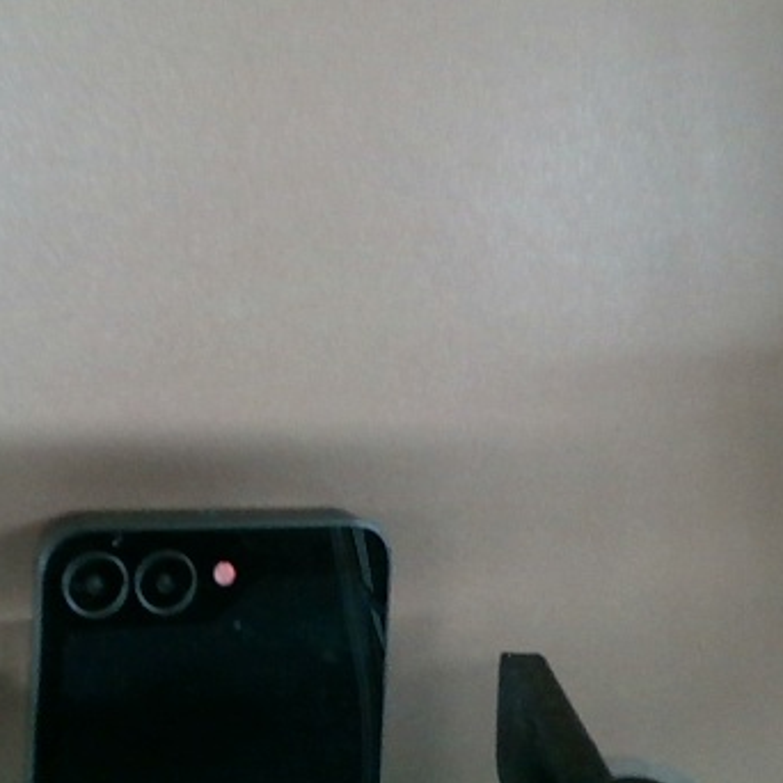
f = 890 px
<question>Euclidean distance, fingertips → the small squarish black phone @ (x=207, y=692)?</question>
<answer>About 0.007 m.</answer>
